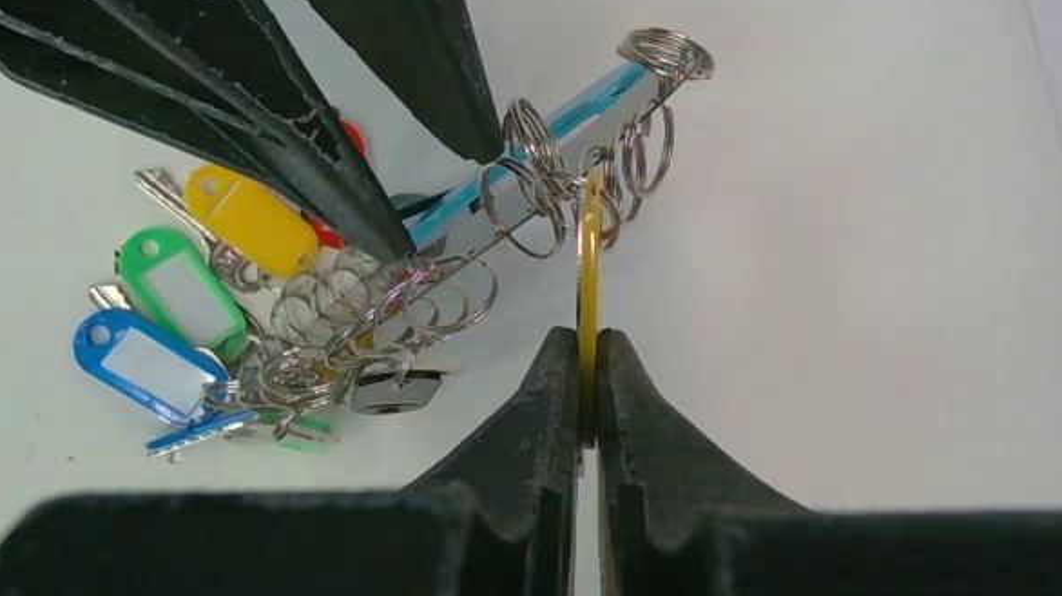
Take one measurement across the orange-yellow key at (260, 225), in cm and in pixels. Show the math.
Actual span ~ 4.9 cm
Endpoints: (190, 176), (315, 263)
Apparent span = sqrt((315 - 190)**2 + (263 - 176)**2) = 152 px
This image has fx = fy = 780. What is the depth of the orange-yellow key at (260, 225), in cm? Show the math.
Distance = focal length * actual span / apparent span = 780 * 4.9 / 152 = 25.1 cm
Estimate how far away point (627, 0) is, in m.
0.378
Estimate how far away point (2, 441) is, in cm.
22.7
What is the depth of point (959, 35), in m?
0.534
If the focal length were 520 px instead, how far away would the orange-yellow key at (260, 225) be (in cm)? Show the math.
Distance = focal length * actual span / apparent span = 520 * 4.9 / 152 = 16.8 cm
